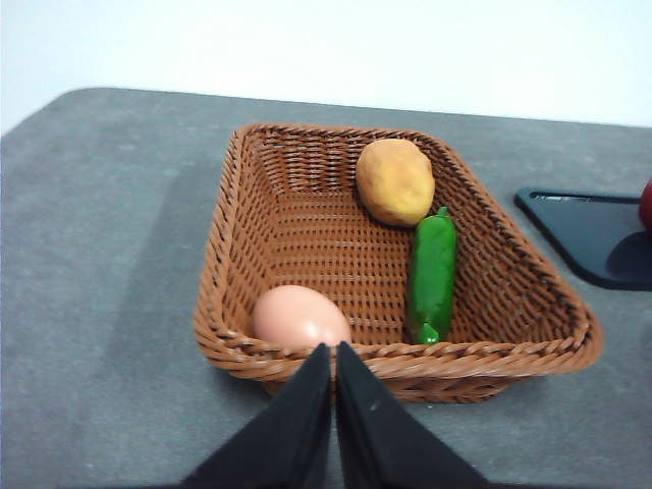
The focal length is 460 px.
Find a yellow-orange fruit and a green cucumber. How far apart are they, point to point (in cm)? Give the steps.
Yellow-orange fruit: at (394, 182), depth: about 36.4 cm
Green cucumber: at (432, 275), depth: about 29.6 cm
Gap across the image: about 7.0 cm
Depth gap = 36.4 - 29.6 = 6.8 cm
Total distance = sqrt(gap across the image^2 + depth gap^2) = sqrt(7.0^2 + 6.8^2) = 9.8 cm
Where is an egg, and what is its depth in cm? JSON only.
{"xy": [297, 316], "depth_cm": 23.5}
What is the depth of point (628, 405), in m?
0.27
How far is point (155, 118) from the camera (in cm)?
58.5
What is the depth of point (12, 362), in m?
0.25
